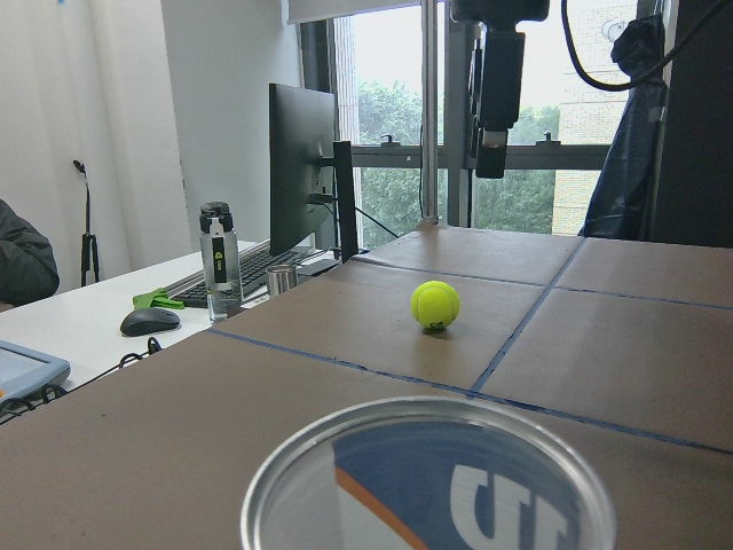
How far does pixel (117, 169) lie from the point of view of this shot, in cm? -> about 262.6 cm
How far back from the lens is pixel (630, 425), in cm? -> about 50.3 cm
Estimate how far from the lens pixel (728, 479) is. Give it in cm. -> about 42.4 cm
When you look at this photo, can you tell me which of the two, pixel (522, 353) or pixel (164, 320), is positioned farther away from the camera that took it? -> pixel (164, 320)
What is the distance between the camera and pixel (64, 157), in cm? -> about 267.9 cm
